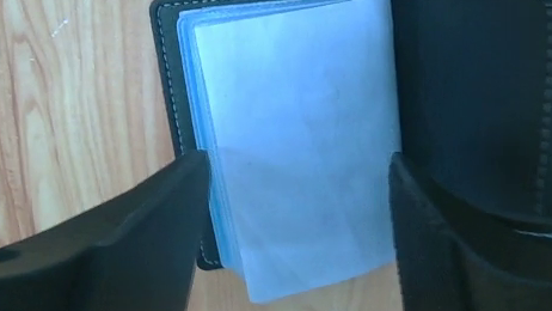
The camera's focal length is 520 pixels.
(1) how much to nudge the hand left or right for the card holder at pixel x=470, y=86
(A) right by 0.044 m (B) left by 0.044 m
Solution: (A) right by 0.044 m
